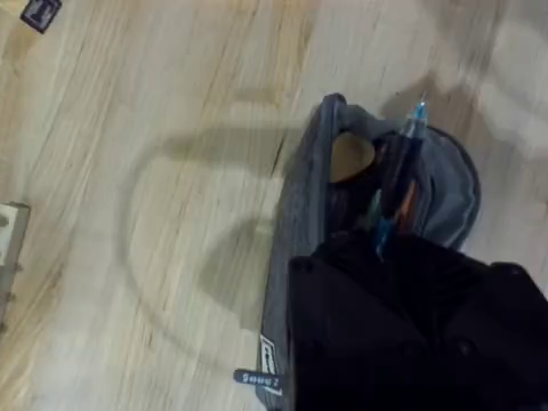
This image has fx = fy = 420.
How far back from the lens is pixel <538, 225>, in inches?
12.4 in
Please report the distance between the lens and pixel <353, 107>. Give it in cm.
27.9 cm
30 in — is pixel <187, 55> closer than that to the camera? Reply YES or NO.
YES
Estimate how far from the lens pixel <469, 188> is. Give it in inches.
9.4 in
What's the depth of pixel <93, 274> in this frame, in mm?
326 mm
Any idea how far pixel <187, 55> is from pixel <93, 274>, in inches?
7.3 in
